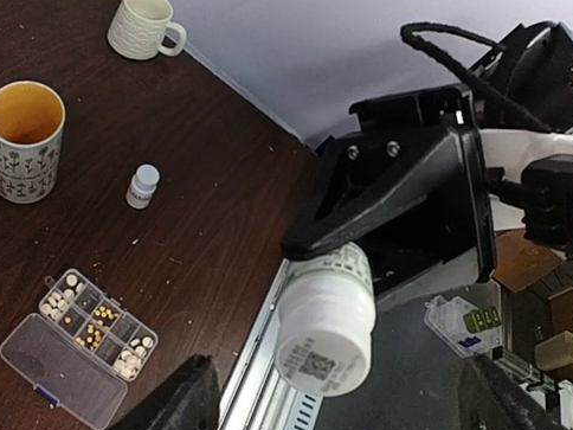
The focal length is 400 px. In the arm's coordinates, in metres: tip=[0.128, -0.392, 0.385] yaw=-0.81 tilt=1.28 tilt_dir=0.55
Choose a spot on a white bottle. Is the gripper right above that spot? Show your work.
White bottle: at (327, 303)
Where the gripper would land: (335, 381)
Gap right in the image: about -0.006 m
Gap up in the image: about 0.020 m
Image right, in the arm's axes = (cos(yaw), sin(yaw)) = (cos(-0.81), sin(-0.81)) = (0.689, -0.724)
Image up, in the arm's axes = (-sin(yaw), cos(yaw)) = (0.724, 0.689)
Move = gap right * image right + gap up * image up = -0.006 * (0.689, -0.724) + 0.020 * (0.724, 0.689) = (0.010, 0.018) m
New position = tip + move = (0.128, -0.392) + (0.010, 0.018) = (0.138, -0.374) m
Distance to move = sqrt(0.010^2 + 0.018^2) = 0.021 m
Lined up (within 0.02 m)? 0.021 >= 0.02, so no
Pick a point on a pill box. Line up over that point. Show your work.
Pill box: at (82, 347)
Where the gripper would land: (335, 381)
Gap right in the image: about -0.068 m
Gap up in the image: about 0.072 m
Image right, in the arm's axes = (cos(yaw), sin(yaw)) = (cos(-0.81), sin(-0.81)) = (0.689, -0.724)
Image up, in the arm's axes = (-sin(yaw), cos(yaw)) = (0.724, 0.689)
Move = gap right * image right + gap up * image up = -0.068 * (0.689, -0.724) + 0.072 * (0.724, 0.689) = (0.005, 0.099) m
New position = tip + move = (0.128, -0.392) + (0.005, 0.099) = (0.133, -0.293) m
Distance to move = sqrt(0.005^2 + 0.099^2) = 0.099 m
Lined up to begin with (within 0.02 m)? 0.099 >= 0.02, so no
